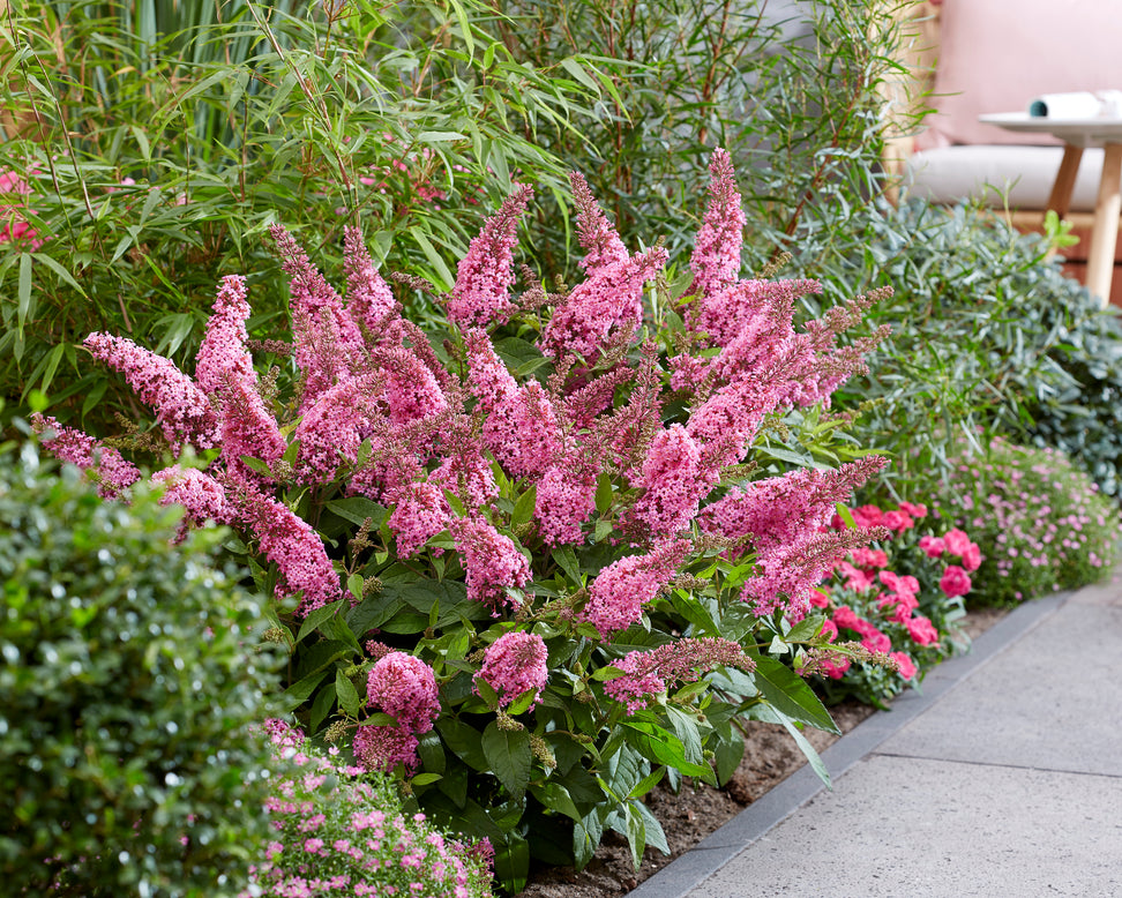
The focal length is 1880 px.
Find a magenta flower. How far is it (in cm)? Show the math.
Position in the image: (718, 231)
Endpoints: (710, 293), (726, 150)
Size in the image = √((726 - 710)² + (293 - 150)²) = 144 px
Real size ≈ 15.1 cm
Distance = focal length × real size / size in the image = 1880 × 15.1 / 144 = 197.1 cm
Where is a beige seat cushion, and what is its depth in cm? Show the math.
Position in the image: (999, 174)
Endpoints: (906, 172), (1098, 177)
Size in the image = √((1098 - 906)² + (177 - 172)²) = 192 px
Real size ≈ 46.8 cm
Distance = focal length × real size / size in the image = 1880 × 46.8 / 192 = 458.2 cm
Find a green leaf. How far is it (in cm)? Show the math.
Position in the image: (664, 748)
Endpoints: (623, 723), (715, 780)
Size in the image = √((715 - 623)² + (780 - 723)²) = 108 px
Real size ≈ 10.1 cm
Distance = focal length × real size / size in the image = 1880 × 10.1 / 108 = 175.8 cm
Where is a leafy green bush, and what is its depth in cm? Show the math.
Position in the image: (526, 515)
Endpoints: (36, 423), (867, 538)
Size in the image = √((867 - 36)² + (538 - 423)²) = 839 px
Real size ≈ 79.7 cm
Distance = focal length × real size / size in the image = 1880 × 79.7 / 839 = 178.6 cm
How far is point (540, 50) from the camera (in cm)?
246.8
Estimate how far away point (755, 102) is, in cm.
252.5
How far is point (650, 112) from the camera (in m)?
2.506
